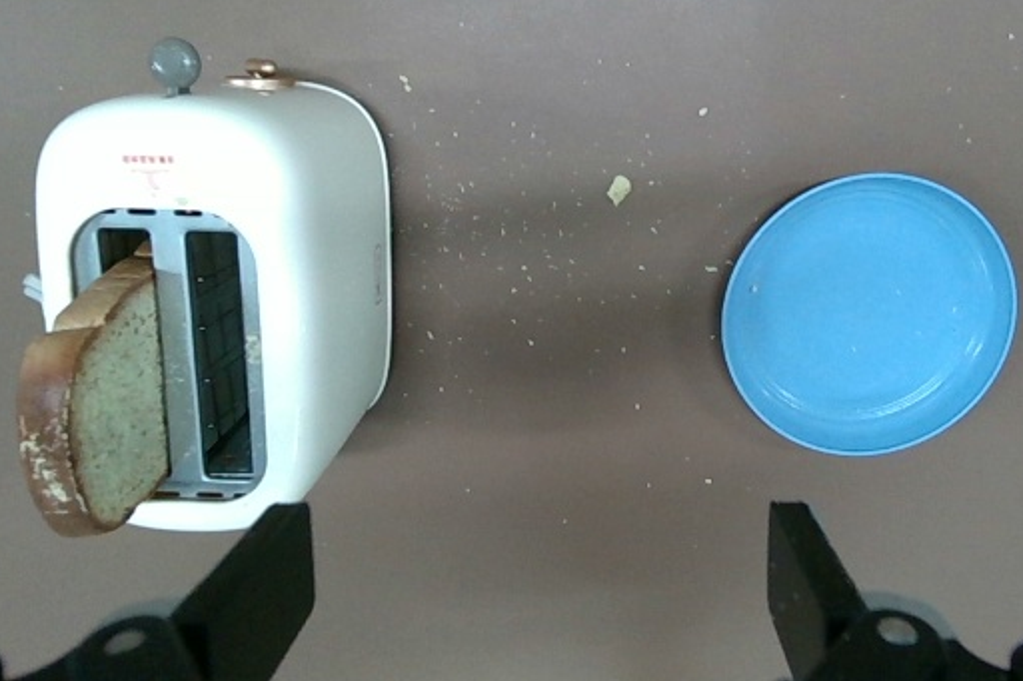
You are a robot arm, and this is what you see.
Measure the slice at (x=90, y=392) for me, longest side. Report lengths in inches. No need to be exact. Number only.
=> 4
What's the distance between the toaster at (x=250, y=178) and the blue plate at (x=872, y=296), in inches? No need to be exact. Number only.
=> 16
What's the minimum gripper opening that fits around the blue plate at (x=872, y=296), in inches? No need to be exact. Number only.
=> 8
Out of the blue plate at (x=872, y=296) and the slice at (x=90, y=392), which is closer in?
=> slice
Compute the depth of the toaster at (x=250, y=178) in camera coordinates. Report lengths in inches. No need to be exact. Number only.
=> 14
